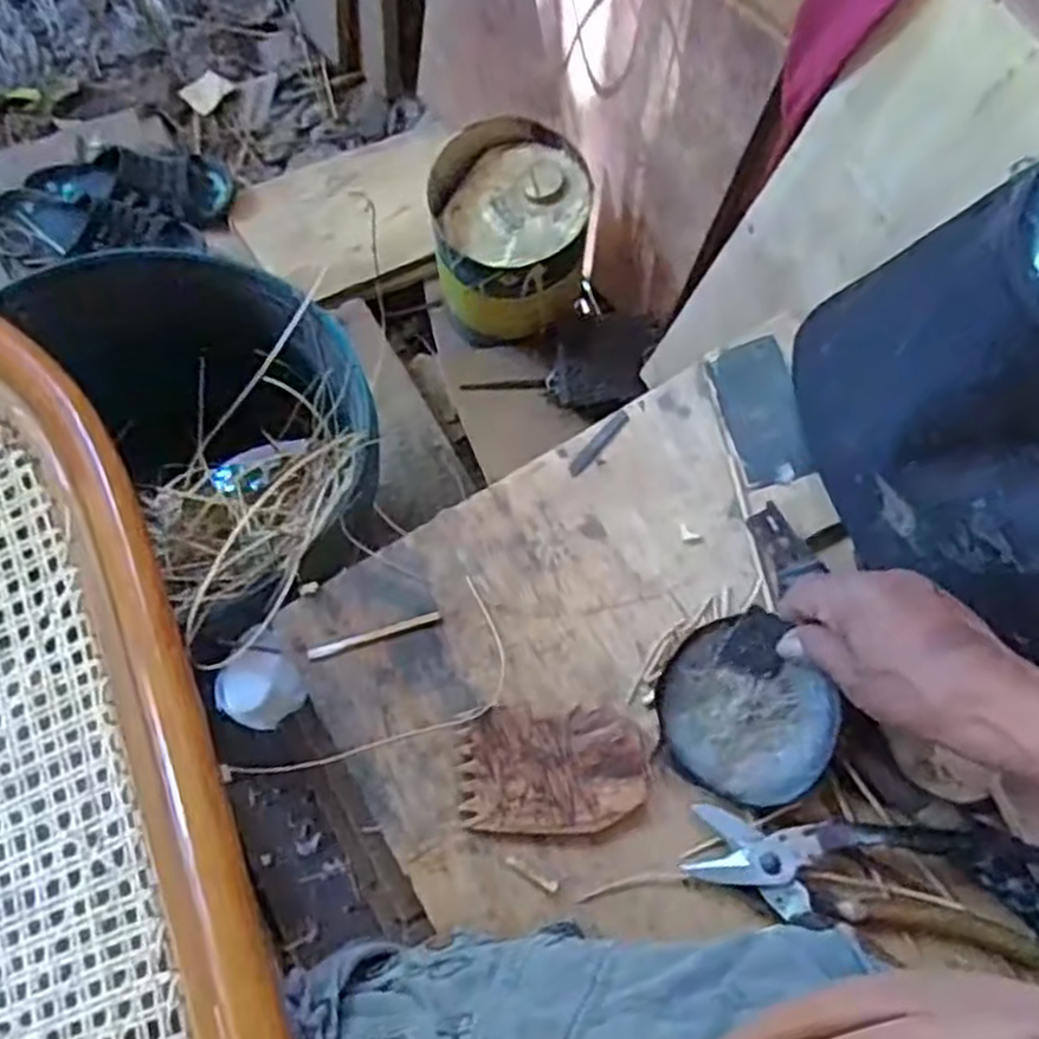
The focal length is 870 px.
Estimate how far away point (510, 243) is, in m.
0.856
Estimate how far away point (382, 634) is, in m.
0.522
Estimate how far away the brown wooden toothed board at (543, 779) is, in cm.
48.7
